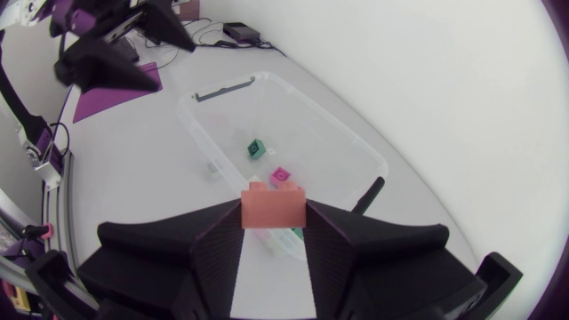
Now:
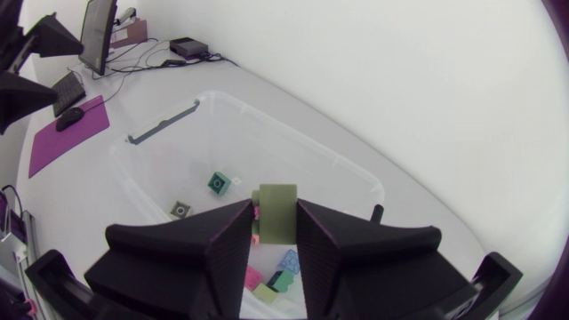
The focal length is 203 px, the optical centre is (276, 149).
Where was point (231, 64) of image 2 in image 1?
[279, 53]
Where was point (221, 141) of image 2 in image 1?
[266, 114]
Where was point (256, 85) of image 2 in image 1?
[300, 76]
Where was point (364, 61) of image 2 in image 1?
[398, 70]
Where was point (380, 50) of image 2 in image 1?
[413, 62]
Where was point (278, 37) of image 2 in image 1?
[326, 36]
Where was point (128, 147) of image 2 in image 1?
[193, 102]
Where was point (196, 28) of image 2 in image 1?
[250, 14]
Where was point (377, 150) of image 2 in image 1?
[398, 153]
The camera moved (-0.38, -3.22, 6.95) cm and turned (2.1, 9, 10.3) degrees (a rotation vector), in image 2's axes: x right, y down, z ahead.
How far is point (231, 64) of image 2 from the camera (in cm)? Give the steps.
Same point in image 1: (279, 53)
Lens distortion: too large to triangulate
Depth ≈ 82.0 cm
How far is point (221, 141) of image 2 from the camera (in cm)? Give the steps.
Same point in image 1: (266, 114)
Lens distortion: small
With the camera's turn undone = (266, 114) rotated by (-2.1, -9, -10.3) degrees = (228, 126)
Shift in y = 126 − 141 = -15 px
Pixels from centre = 126 − 149 = -23 px
Depth = (focal length × move down − pixels from centre × move ahead) ÷ shift = (203 × (-3.22) − (-23) × 6.95) ÷ (-15) = (-653.66 − (-159.85)) ÷ (-15) = -493.81 ÷ (-15) = 32.9 cm
